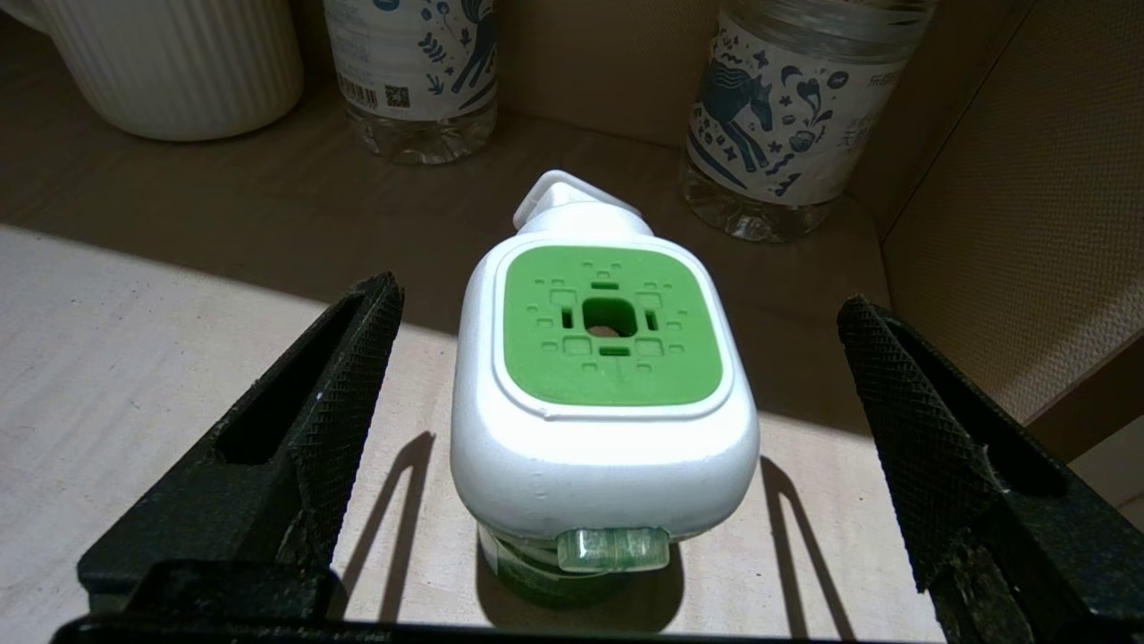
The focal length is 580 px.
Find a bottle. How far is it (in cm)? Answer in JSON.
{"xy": [808, 56], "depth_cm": 18.5}
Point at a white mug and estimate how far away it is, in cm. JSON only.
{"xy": [184, 65], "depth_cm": 22.8}
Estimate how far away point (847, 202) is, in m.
0.27
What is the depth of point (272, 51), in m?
0.25
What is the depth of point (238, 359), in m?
0.18
